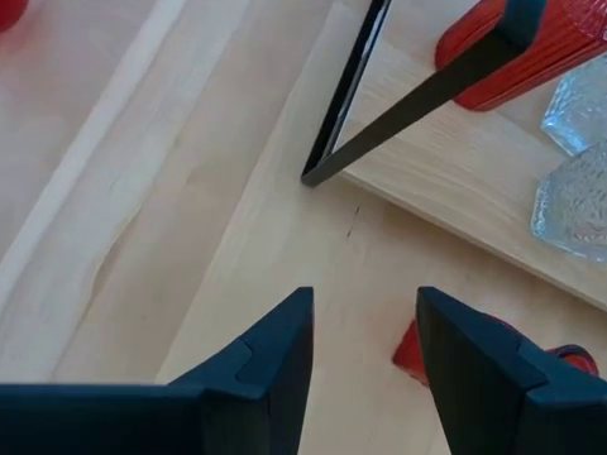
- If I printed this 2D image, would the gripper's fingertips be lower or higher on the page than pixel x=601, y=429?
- higher
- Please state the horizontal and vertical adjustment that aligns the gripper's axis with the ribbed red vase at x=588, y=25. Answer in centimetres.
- 10.5 cm right, then 8.0 cm up
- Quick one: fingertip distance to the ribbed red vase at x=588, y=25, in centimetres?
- 16.6 cm
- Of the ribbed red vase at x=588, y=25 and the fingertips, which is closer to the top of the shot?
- the ribbed red vase at x=588, y=25
